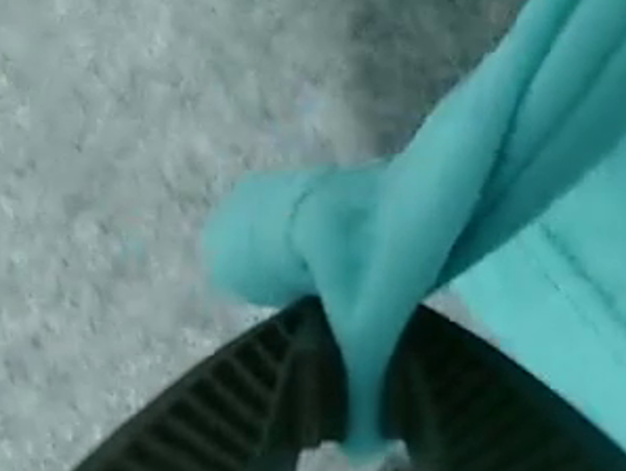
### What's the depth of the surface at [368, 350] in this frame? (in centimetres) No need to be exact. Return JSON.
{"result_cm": 12}

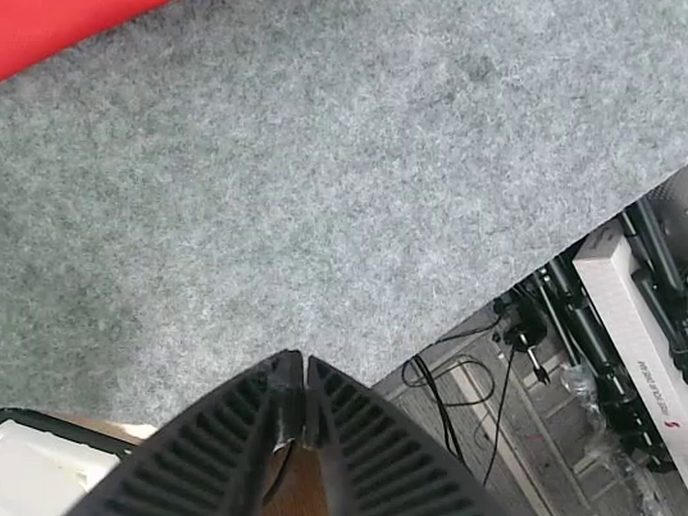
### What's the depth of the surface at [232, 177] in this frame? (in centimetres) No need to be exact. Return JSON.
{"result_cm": 25}

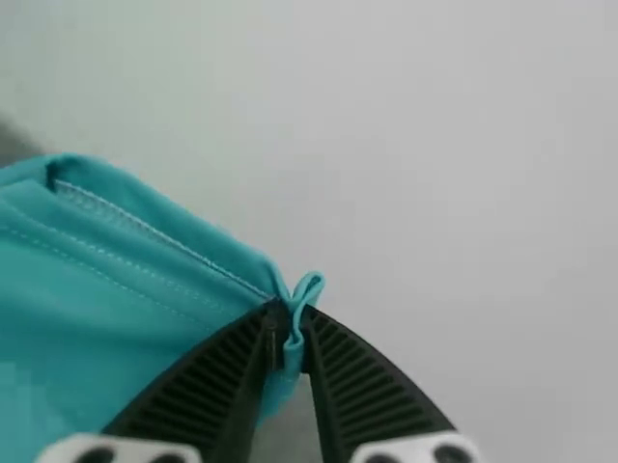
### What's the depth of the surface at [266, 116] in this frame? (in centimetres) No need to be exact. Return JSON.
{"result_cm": 28}

